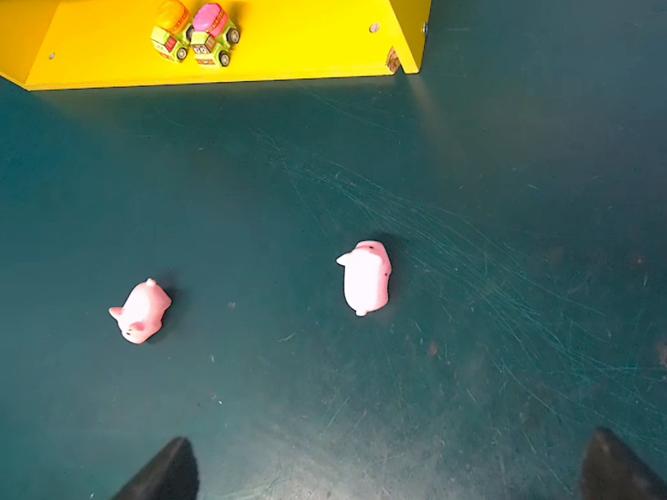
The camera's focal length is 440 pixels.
(1) If the camera rolled a full turn around its lens axis, which side of the image would the pig at (145,307) be on, right or left?
Solution: left
(2) Should a planner that only sees the left half of the picture be able to grasp the pig at (145,307)?
Solution: yes
